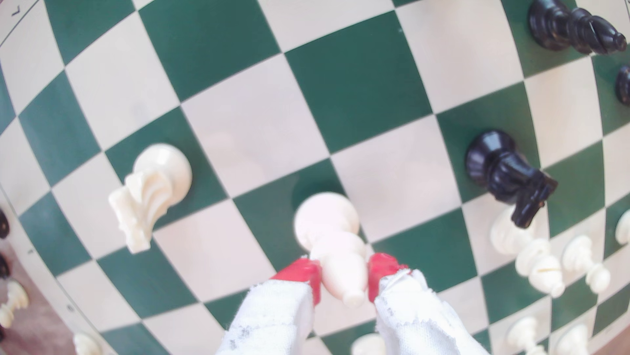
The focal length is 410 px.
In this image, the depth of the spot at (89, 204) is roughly 0.133 m.
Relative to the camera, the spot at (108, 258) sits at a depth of 0.144 m.
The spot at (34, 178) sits 0.126 m from the camera.
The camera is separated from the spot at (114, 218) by 0.136 m.
